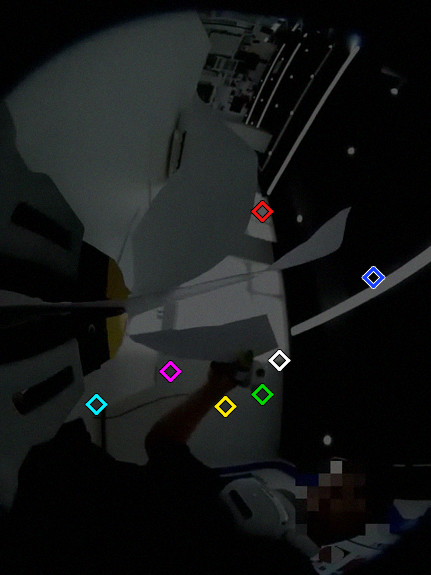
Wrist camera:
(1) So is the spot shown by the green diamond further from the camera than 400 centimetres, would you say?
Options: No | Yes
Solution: No
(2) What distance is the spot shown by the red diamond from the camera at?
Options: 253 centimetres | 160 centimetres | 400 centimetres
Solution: 400 centimetres
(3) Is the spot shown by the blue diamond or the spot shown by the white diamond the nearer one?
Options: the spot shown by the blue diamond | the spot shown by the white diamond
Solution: the spot shown by the blue diamond
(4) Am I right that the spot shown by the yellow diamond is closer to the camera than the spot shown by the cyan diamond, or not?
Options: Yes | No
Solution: No
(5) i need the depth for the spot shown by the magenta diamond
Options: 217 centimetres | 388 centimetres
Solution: 217 centimetres
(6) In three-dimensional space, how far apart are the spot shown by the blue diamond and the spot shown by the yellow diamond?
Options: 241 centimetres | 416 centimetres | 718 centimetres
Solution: 241 centimetres
